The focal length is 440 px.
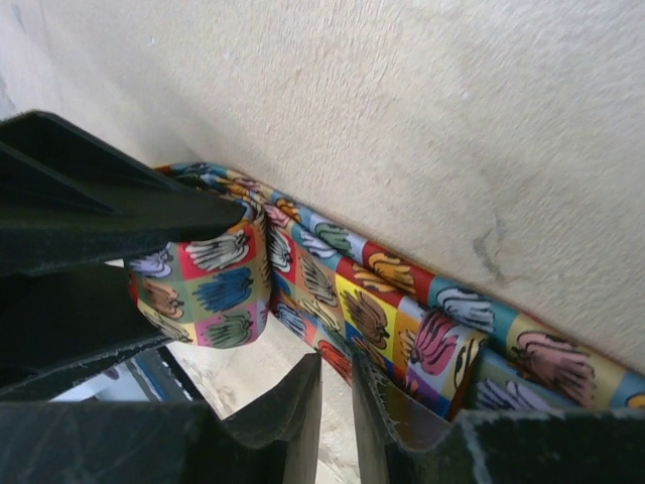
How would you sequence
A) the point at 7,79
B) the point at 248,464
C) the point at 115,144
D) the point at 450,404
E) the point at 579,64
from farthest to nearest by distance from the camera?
1. the point at 7,79
2. the point at 115,144
3. the point at 450,404
4. the point at 579,64
5. the point at 248,464

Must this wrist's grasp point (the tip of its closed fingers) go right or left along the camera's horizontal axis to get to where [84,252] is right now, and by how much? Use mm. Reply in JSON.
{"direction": "left", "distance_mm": 72}

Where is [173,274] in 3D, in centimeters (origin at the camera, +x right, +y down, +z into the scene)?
(-4.6, 1.0, 13.7)

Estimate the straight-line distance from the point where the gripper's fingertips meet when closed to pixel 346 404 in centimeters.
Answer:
3.9

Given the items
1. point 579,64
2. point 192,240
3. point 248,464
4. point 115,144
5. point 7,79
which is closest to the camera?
point 248,464

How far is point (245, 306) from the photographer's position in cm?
15.3

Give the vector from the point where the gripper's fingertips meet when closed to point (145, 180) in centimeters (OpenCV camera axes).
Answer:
(-6.4, -5.8, 0.4)

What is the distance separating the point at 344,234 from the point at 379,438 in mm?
67

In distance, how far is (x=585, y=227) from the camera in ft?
0.261

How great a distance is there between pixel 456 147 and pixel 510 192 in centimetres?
1.5

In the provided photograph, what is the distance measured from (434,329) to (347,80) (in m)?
0.065

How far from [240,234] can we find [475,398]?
8.3cm

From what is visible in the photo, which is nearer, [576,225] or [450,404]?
[576,225]

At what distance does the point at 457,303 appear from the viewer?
0.105m

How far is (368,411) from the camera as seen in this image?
0.089 meters

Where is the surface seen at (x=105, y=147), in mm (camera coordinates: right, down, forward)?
(-73, -32, 149)

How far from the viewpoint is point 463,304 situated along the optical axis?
0.104m

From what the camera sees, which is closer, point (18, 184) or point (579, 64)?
point (579, 64)

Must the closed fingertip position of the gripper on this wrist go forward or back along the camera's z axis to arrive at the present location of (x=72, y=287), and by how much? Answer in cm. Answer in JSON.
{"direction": "forward", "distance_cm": 2.5}

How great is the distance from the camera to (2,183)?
139 mm

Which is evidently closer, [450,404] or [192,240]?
[450,404]

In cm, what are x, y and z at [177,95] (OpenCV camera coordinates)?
(-5.8, -5.9, 17.8)

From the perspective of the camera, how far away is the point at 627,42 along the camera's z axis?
64 mm

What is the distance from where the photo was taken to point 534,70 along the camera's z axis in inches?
2.99

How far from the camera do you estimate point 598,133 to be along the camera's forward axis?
0.072 metres

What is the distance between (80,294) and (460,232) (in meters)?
0.142

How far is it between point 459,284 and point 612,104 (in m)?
0.052
